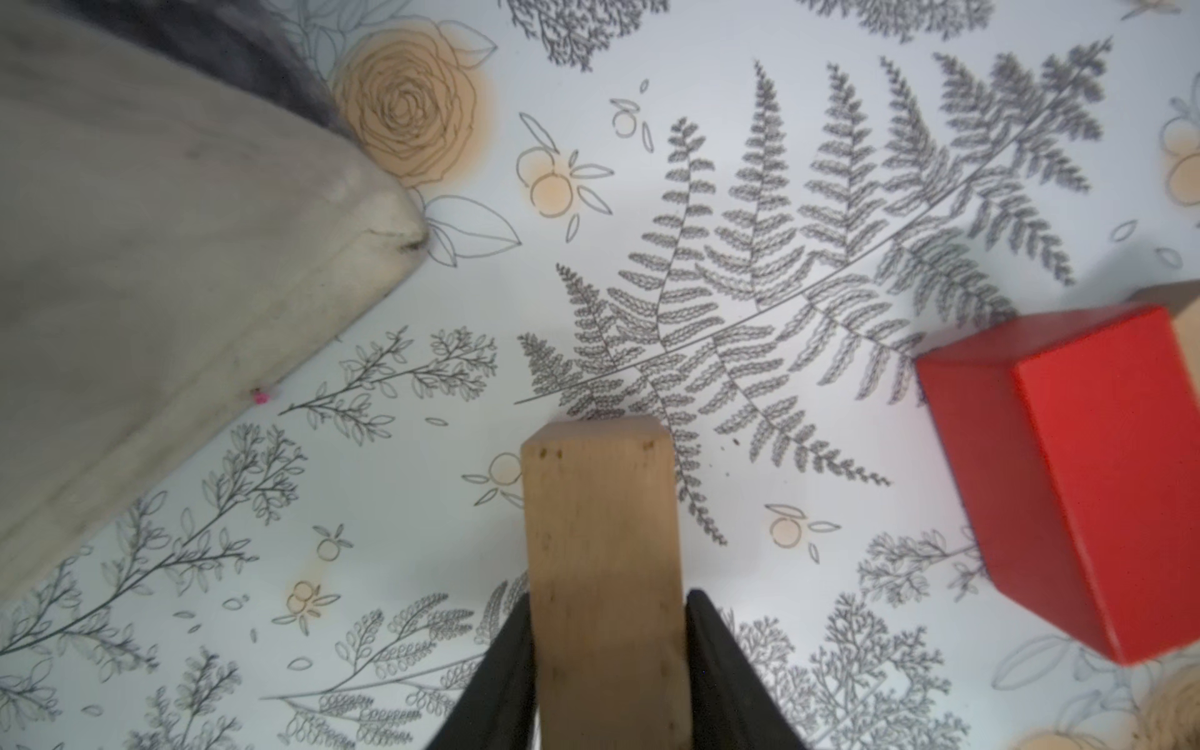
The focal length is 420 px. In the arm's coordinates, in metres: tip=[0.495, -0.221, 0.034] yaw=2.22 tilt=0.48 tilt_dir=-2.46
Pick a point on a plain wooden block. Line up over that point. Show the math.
Plain wooden block: at (604, 551)
Spot straight below the gripper: (606, 610)
Error right in the picture ≈ 0.000 m
Error up in the picture ≈ 0.018 m
Picture right, in the arm's axes = (cos(yaw), sin(yaw)) = (cos(2.22), sin(2.22)) = (-0.605, 0.797)
Picture up, in the arm's axes = (-sin(yaw), cos(yaw)) = (-0.797, -0.605)
Move = error right × picture right + error up × picture up = 0.000 × (-0.605, 0.797) + 0.018 × (-0.797, -0.605) = (-0.014, -0.011) m
Goal = tip + move = (0.495, -0.221) + (-0.014, -0.011) = (0.481, -0.232) m
Length of the move = √((-0.014)² + (-0.011)²) = 0.018 m
Lined up before the move (within 0.02 m)? 0.018 < 0.02, so yes
